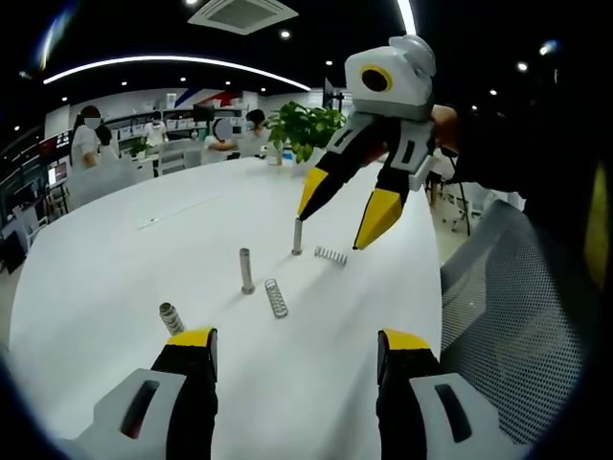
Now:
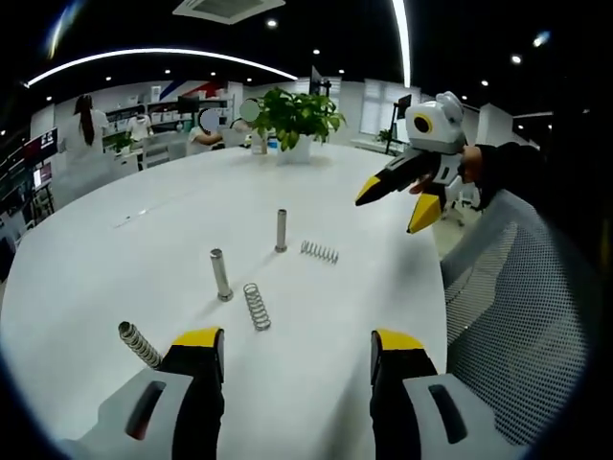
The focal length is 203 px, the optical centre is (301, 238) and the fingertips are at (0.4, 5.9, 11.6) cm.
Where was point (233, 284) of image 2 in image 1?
[255, 280]
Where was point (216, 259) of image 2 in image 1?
[244, 256]
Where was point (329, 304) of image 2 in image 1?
[338, 300]
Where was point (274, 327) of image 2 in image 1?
[290, 320]
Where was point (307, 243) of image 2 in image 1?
[320, 248]
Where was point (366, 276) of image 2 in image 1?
[372, 278]
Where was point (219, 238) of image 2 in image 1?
[240, 241]
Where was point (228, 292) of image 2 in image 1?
[251, 287]
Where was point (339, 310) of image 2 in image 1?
[347, 306]
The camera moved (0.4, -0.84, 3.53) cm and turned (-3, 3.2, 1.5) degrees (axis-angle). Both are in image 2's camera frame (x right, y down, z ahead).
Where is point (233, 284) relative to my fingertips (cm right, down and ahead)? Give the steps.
Same point in image 1: (255, 280)
Lens distortion: small
Without the rotation = (255, 280) rotated by (3, -3.2, -1.5) degrees = (244, 271)
Parallax in y = 271 − 284 = -13 px
Pixels from centre = 271 − 238 = 33 px
Depth = (focal length × move down − pixels from centre × move ahead) ÷ parallax = (203 × (-0.84) − 33 × 3.53) ÷ (-13) = (-170.52 − 116.49) ÷ (-13) = -287.01 ÷ (-13) = 22.1 cm
Right of the camera ≈ -7.9 cm
Down from the camera ≈ 5.3 cm
From the fingertips = (right, down, depth) − fingertips = (-7.9, 5.3, 22.1) − (0.4, 5.9, 11.6) = (-8.3, -0.6, 10.5) cm
Between the fingers? no
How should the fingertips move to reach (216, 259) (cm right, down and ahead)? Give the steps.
Same point in image 1: (244, 256)
Lens distortion: too large to triangulate
Depth by eye ≈ 16.9 cm
Right of the camera ≈ -7.6 cm
Down from the camera ≈ 1.9 cm
From the fingertips = (right, down, depth) − fingertips = (-7.6, 1.9, 16.9) − (0.4, 5.9, 11.6) = (-8.0, -4.0, 5.3) cm
Between the fingers? no
